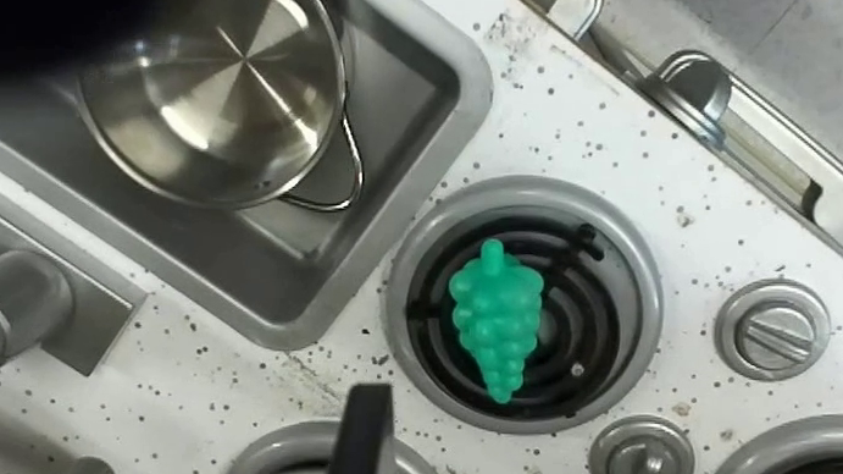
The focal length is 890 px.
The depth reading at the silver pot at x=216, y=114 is 0.452 meters.
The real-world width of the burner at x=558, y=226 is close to 0.129 meters.
